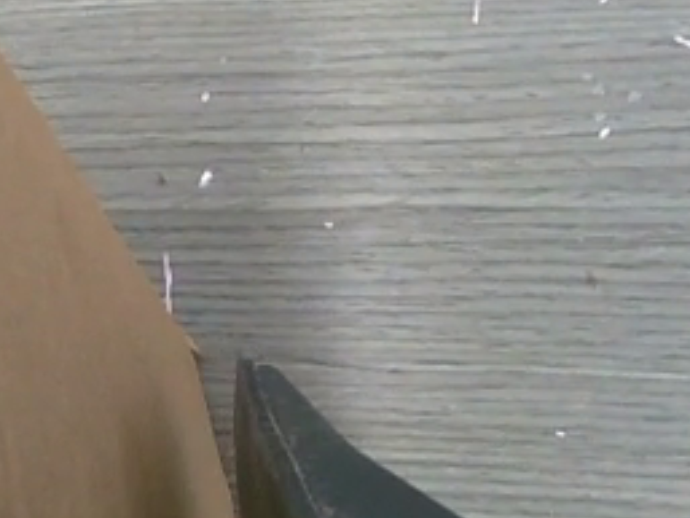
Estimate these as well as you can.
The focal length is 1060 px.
Between the spot at pixel x=428, y=199 and the spot at pixel x=87, y=358, the object deeper in the scene is the spot at pixel x=428, y=199.
In this photo, of the spot at pixel x=242, y=411 and the spot at pixel x=127, y=471, the more distant one is the spot at pixel x=242, y=411.
In the real scene, the spot at pixel x=242, y=411 and the spot at pixel x=597, y=495 are separated by 7.6 centimeters, point to point.
The camera sees the spot at pixel x=140, y=336 at a depth of 15.8 centimeters.
The camera is separated from the spot at pixel x=597, y=495 by 19.1 centimeters.
